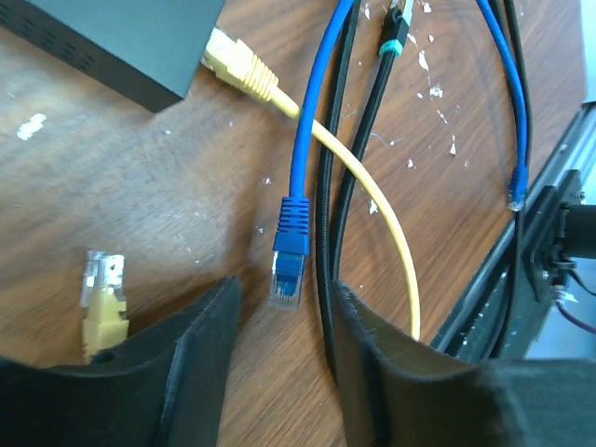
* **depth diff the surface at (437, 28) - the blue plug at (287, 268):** 11.0 cm
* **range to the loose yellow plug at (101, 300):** 11.2 cm
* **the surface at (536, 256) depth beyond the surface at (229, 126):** 23.0 cm
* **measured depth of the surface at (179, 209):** 13.6 cm
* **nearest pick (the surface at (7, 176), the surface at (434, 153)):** the surface at (7, 176)
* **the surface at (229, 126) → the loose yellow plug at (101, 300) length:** 8.0 cm
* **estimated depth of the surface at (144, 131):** 12.7 cm
